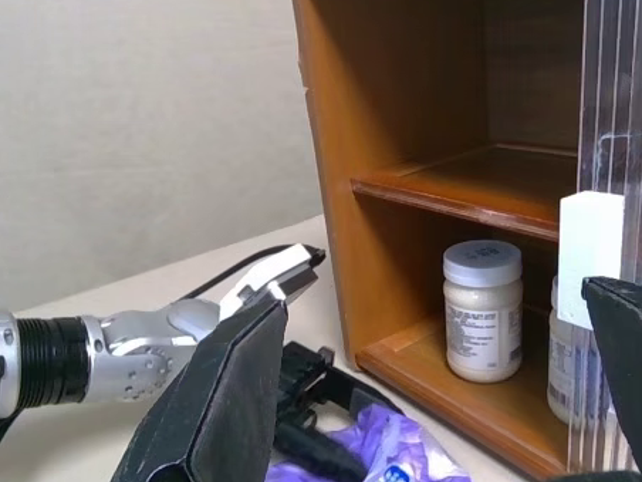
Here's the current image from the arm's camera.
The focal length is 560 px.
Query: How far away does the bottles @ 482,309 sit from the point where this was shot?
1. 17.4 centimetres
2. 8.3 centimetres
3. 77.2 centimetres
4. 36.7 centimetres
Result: 4
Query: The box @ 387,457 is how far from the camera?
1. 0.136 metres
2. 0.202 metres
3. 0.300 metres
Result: 3
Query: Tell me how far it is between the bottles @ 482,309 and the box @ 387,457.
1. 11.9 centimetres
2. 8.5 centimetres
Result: 1
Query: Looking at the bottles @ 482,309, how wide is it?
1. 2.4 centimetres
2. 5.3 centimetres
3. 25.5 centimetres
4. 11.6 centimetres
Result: 2
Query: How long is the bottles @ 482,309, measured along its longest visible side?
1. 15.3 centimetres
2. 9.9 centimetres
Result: 2
